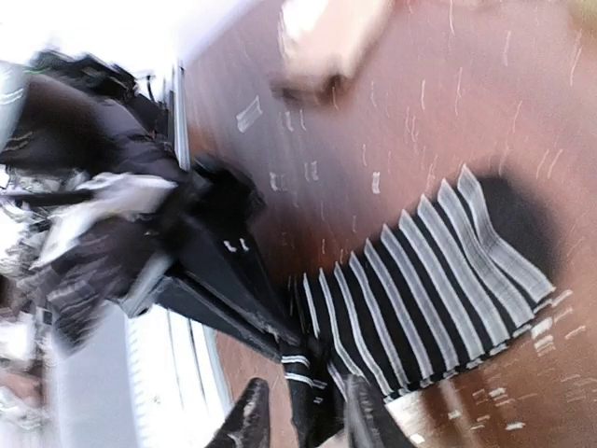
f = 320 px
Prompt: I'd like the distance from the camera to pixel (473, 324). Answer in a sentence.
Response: The estimated depth of pixel (473, 324) from the camera is 123 millimeters.

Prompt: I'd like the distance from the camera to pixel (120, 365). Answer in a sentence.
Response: The estimated depth of pixel (120, 365) from the camera is 290 millimeters.

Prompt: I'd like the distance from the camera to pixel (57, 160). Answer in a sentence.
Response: The estimated depth of pixel (57, 160) from the camera is 125 millimeters.

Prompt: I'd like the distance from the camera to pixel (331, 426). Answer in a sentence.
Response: The estimated depth of pixel (331, 426) from the camera is 138 millimeters.

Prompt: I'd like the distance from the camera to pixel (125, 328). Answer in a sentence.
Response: The estimated depth of pixel (125, 328) from the camera is 309 millimeters.

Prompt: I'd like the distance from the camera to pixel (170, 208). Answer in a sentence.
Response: The estimated depth of pixel (170, 208) from the camera is 142 millimeters.

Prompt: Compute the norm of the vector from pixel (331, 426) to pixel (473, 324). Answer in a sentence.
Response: Between pixel (331, 426) and pixel (473, 324), the distance is 86 millimeters.

